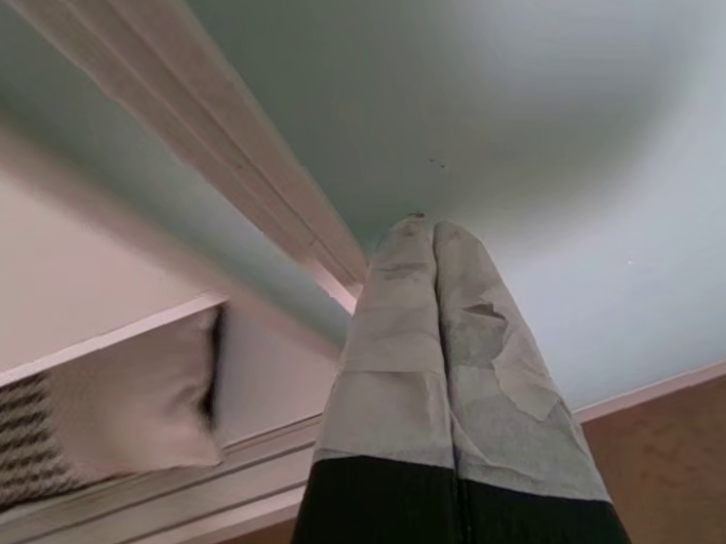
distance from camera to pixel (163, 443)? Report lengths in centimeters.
Somewhere near 70.3 centimeters.
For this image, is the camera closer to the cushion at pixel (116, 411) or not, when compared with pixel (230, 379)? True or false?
true
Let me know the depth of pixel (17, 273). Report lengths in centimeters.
That's 40.2 centimeters.
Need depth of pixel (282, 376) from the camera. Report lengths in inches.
33.4 inches or so.
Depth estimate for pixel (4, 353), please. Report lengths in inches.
Somewhere near 15.3 inches.
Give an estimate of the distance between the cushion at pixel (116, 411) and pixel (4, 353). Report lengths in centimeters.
About 35.2 centimeters.
